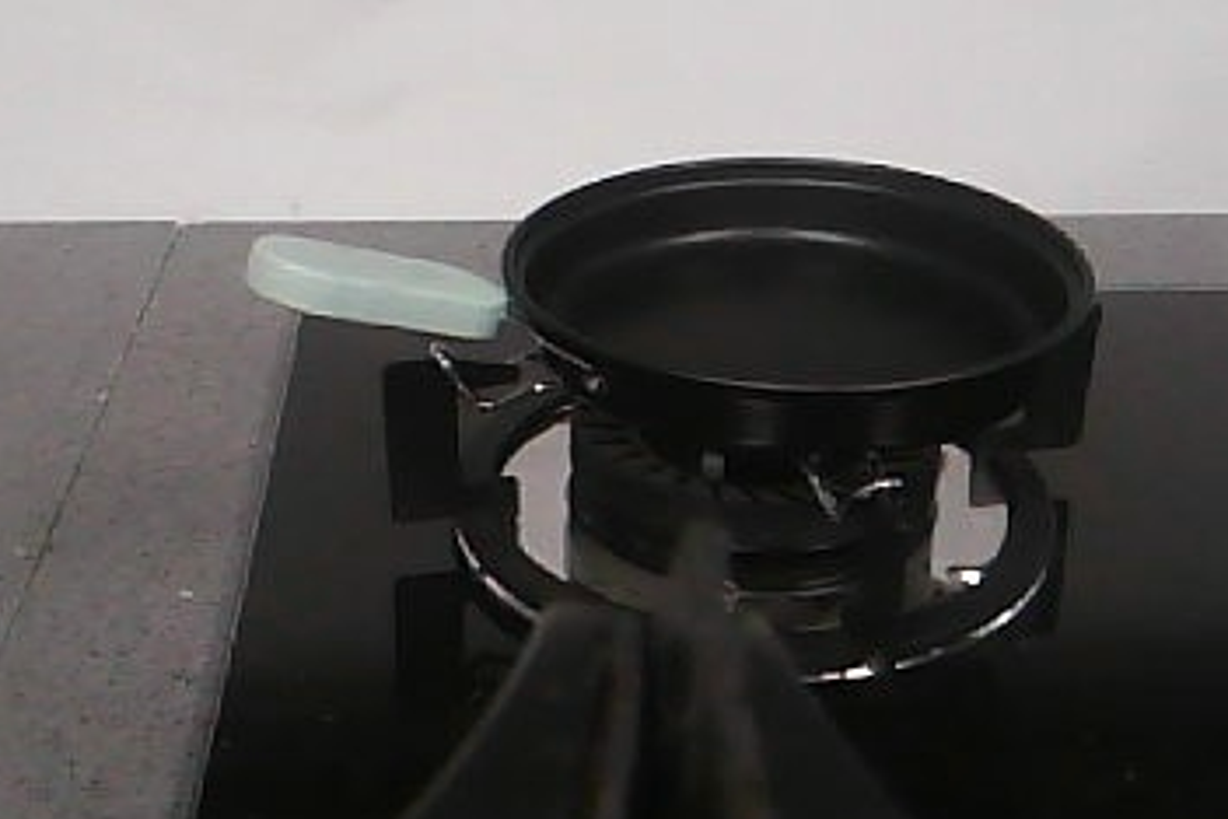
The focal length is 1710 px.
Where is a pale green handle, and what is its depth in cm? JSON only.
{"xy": [323, 278], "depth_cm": 39.3}
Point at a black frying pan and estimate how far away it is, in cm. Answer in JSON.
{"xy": [802, 309], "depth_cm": 53.1}
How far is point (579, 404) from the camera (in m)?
0.48
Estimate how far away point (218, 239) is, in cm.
72.9
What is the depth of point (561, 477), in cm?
51.8
